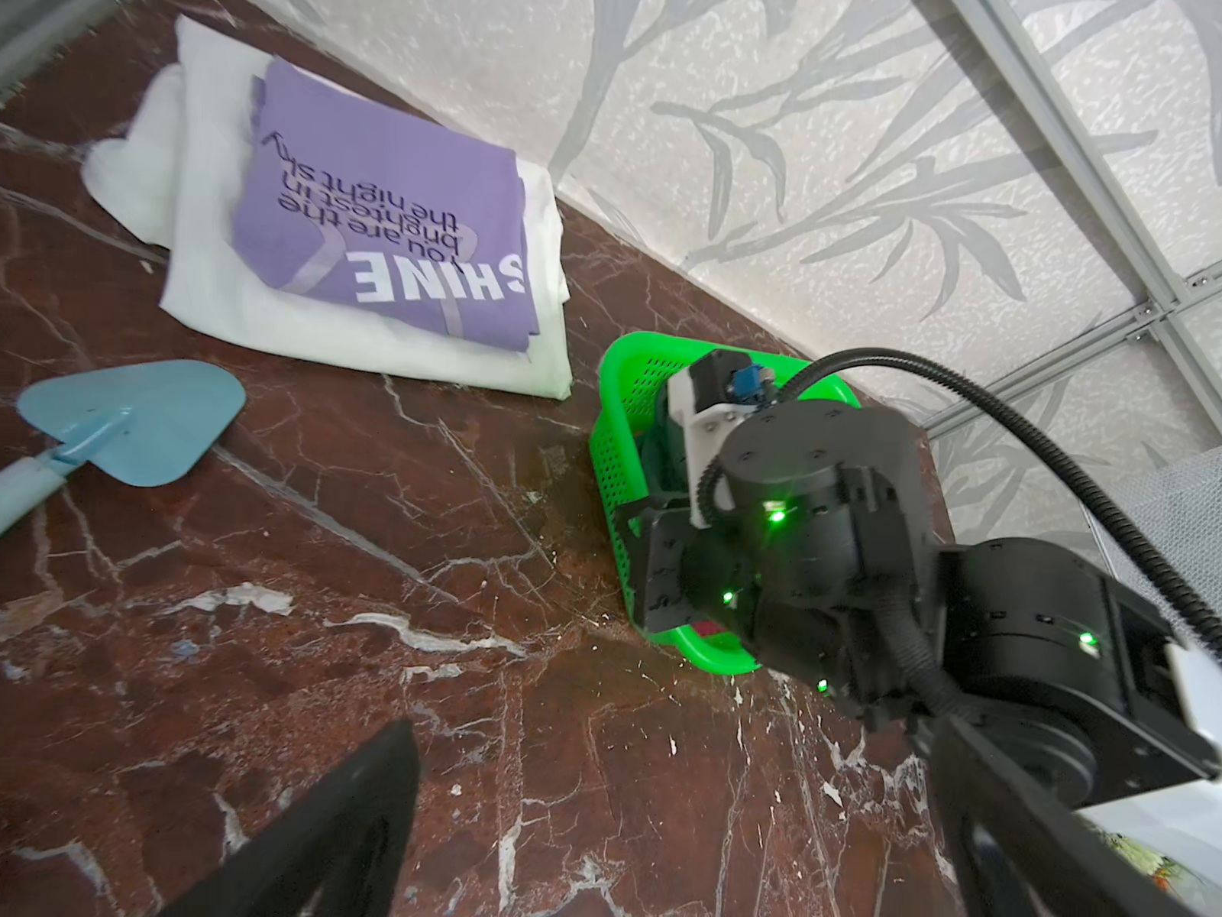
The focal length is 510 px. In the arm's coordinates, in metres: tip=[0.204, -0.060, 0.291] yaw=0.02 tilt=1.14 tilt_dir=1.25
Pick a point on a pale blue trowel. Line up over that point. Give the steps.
Pale blue trowel: at (138, 418)
Where the gripper would land: (365, 790)
Error right in the image ≈ -0.159 m
Error up in the image ≈ 0.158 m
Image right, in the arm's axes = (cos(yaw), sin(yaw)) = (cos(0.02), sin(0.02)) = (1.000, 0.020)
Image up, in the arm's axes = (-sin(yaw), cos(yaw)) = (-0.020, 1.000)
Move = error right * image right + error up * image up = -0.159 * (1.000, 0.020) + 0.158 * (-0.020, 1.000) = (-0.162, 0.155) m
Target = tip + move = (0.204, -0.060) + (-0.162, 0.155) = (0.042, 0.095) m
Length of the move = sqrt((-0.162)^2 + 0.155^2) = 0.224 m
Lined up already (within 0.02 m)? 0.224 >= 0.02, so no
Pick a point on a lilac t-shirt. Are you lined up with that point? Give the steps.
Lilac t-shirt: at (378, 218)
Where the gripper would land: (365, 790)
Error right in the image ≈ -0.095 m (measured parallel to the ground, though from here the point appears right of the landing spot)
Error up in the image ≈ 0.339 m
Image right, in the arm's axes = (cos(yaw), sin(yaw)) = (cos(0.02), sin(0.02)) = (1.000, 0.020)
Image up, in the arm's axes = (-sin(yaw), cos(yaw)) = (-0.020, 1.000)
Move = error right * image right + error up * image up = -0.095 * (1.000, 0.020) + 0.339 * (-0.020, 1.000) = (-0.102, 0.337) m
Target = tip + move = (0.204, -0.060) + (-0.102, 0.337) = (0.102, 0.277) m
Length of the move = sqrt((-0.102)^2 + 0.337^2) = 0.352 m
Lined up (within 0.02 m)? 0.352 >= 0.02, so no
